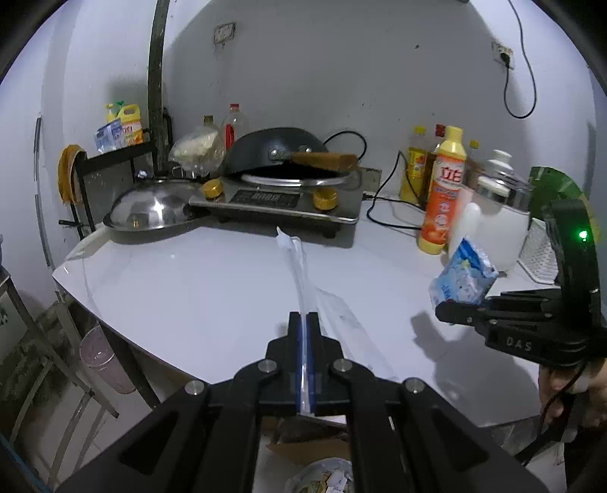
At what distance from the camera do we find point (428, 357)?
0.687ft

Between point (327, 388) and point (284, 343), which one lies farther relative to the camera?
point (284, 343)

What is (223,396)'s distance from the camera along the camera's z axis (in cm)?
6.5

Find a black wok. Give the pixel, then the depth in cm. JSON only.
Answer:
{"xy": [275, 149], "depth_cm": 46.3}

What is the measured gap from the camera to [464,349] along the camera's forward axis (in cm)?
21.1

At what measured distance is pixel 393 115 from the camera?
0.58m

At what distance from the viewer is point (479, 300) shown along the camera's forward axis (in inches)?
6.11

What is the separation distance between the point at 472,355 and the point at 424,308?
3.76 inches

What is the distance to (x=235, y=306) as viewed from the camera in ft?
0.91

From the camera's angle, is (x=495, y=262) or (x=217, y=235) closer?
(x=495, y=262)

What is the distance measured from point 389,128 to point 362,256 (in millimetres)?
493

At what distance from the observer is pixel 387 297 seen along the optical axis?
29.3 cm

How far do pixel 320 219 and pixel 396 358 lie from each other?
0.774 feet

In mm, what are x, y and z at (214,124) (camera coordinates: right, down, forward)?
(-303, -475, 687)

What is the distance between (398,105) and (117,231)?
873 millimetres

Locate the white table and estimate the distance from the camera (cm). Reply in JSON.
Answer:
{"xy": [170, 295], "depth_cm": 28.5}

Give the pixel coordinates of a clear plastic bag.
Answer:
(299, 273)

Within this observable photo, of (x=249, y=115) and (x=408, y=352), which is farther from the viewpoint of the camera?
(x=249, y=115)

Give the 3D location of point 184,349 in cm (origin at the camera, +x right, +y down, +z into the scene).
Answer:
(-12.3, 9.7, 21.5)

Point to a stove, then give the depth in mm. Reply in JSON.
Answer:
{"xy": [280, 201], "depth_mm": 391}

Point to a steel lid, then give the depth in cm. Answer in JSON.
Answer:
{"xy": [151, 208], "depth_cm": 44.4}

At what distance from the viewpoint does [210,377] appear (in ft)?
0.63
